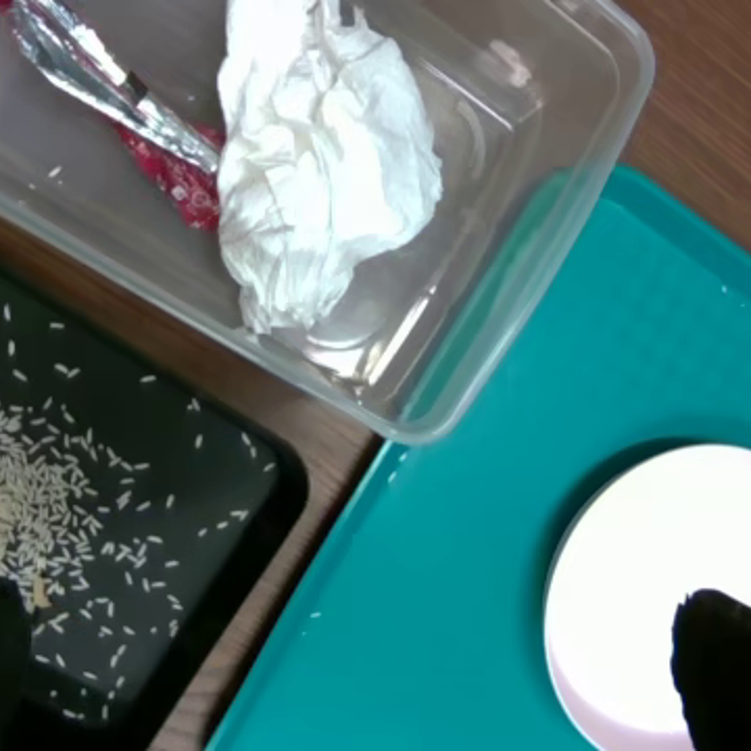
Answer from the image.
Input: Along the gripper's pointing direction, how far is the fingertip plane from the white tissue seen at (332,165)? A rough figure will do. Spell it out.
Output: Two hundred thirty-three millimetres
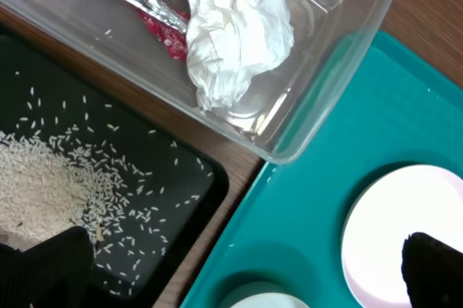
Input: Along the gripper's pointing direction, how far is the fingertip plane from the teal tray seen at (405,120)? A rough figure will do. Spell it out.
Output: Two hundred eighty-one millimetres
